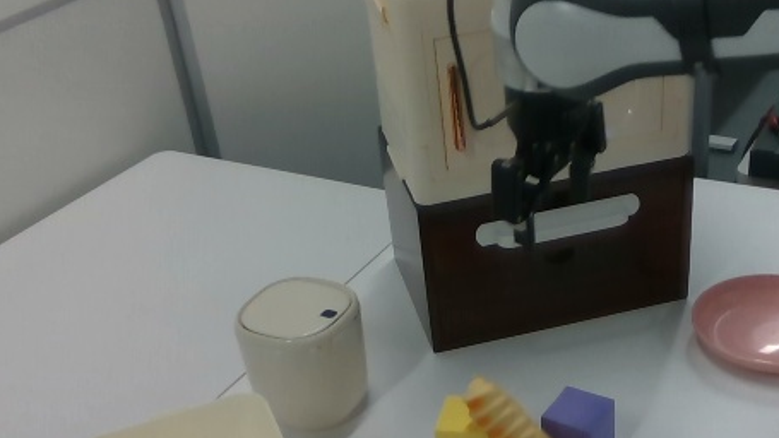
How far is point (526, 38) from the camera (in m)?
0.749
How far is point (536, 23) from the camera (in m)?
0.736
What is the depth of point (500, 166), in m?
0.938
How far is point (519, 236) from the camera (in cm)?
99.9
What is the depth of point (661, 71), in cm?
72.2
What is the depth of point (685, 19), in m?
0.688
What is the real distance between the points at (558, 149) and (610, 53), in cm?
25.0
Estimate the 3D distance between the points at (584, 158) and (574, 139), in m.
0.038
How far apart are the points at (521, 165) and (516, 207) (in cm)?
3.9
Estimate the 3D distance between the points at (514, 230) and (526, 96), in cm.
13.4
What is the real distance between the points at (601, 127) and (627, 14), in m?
0.314
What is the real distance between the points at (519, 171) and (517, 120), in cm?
4.6
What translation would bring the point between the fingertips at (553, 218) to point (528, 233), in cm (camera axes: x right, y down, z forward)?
-2.8, 1.7, -4.1
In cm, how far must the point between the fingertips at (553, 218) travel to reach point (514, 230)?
6.0
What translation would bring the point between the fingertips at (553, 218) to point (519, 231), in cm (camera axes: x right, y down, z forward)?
-3.7, 1.6, -4.5
